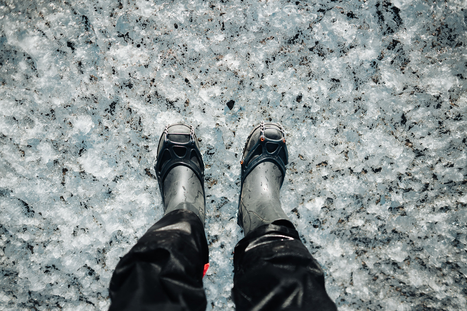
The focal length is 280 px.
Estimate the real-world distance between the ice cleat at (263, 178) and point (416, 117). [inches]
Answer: I'd say 16.2 inches.
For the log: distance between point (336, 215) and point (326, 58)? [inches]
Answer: About 15.4 inches, straight-line.
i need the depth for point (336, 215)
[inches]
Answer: Depth: 26.6 inches.
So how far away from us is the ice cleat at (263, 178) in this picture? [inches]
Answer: It's 26.2 inches away.
